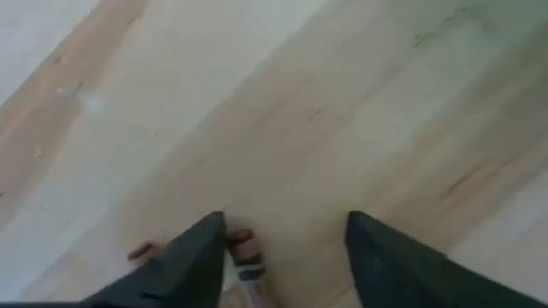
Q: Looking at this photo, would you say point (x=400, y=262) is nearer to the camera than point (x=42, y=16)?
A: yes
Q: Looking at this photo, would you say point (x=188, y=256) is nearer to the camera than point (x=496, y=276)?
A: yes
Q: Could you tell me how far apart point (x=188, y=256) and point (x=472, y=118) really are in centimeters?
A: 8.1
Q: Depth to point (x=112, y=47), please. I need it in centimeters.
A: 10.2
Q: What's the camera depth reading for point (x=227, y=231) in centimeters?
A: 10.7
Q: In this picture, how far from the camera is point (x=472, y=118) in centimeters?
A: 9.9
